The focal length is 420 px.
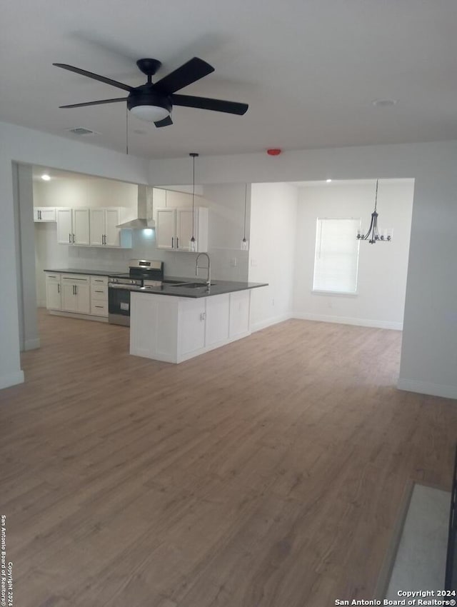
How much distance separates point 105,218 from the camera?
8.15 meters

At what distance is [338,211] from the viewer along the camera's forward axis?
856 cm

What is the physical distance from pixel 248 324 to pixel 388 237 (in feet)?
8.85

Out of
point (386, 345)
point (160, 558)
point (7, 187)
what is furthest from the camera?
point (386, 345)

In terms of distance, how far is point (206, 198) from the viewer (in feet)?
24.7

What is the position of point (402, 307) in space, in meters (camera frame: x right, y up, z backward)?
(3.34, -0.08, -8.15)

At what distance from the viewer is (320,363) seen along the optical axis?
5.83 meters

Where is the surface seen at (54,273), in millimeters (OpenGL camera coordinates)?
(-3453, 603, -8414)

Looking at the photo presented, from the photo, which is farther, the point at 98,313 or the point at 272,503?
the point at 98,313

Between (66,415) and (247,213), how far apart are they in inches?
178

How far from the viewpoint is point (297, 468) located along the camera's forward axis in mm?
3062

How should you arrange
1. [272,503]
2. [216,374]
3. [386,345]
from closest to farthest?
[272,503]
[216,374]
[386,345]

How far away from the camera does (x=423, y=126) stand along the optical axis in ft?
12.9

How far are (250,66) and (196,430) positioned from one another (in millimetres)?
2775

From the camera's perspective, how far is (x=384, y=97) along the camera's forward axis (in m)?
3.17

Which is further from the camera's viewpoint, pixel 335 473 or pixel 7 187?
pixel 7 187

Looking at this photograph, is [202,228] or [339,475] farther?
[202,228]

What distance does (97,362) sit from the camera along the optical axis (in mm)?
5531

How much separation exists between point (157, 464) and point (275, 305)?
5738 mm

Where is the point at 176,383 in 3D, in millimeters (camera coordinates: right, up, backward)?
(-587, -902, -4801)

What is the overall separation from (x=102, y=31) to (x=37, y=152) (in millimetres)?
2751

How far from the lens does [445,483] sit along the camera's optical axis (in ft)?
9.58

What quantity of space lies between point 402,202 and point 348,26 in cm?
632
